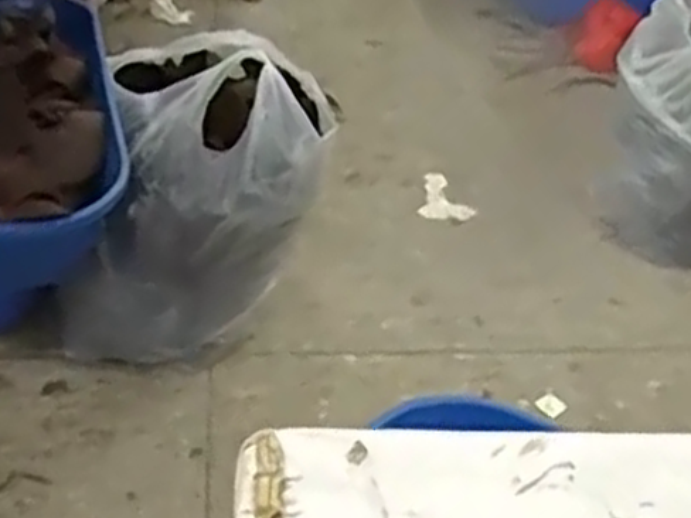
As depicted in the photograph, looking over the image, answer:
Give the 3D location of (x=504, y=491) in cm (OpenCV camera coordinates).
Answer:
(7.0, 10.3, 46.2)

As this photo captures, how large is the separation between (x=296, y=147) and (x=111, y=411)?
43.4 cm

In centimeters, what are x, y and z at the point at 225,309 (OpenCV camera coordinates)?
(-16.6, 6.9, 141.6)

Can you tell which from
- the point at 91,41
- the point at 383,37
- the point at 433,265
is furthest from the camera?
the point at 383,37

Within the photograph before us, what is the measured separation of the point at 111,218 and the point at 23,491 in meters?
0.360

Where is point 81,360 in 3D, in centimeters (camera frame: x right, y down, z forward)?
(-38.1, 14.6, 146.6)

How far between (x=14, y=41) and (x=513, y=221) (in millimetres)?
827

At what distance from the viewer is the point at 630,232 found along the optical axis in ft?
5.268

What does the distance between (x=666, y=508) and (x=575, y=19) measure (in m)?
1.738

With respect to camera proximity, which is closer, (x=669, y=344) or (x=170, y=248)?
(x=170, y=248)

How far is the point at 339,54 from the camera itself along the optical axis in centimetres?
214.4

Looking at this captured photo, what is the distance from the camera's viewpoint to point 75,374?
56.67 inches

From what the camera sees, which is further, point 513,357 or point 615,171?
point 615,171

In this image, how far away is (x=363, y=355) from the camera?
1.431m

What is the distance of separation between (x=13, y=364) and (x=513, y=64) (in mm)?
1143

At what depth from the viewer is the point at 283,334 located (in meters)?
1.460

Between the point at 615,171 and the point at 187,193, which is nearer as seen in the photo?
the point at 187,193

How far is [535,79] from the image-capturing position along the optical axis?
6.623 feet

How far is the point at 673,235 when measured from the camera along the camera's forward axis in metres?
1.588

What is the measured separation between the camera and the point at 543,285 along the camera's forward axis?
158.1 cm

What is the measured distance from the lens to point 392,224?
5.524ft

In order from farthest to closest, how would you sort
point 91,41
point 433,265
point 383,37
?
1. point 383,37
2. point 433,265
3. point 91,41

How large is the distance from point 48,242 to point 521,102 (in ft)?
3.402
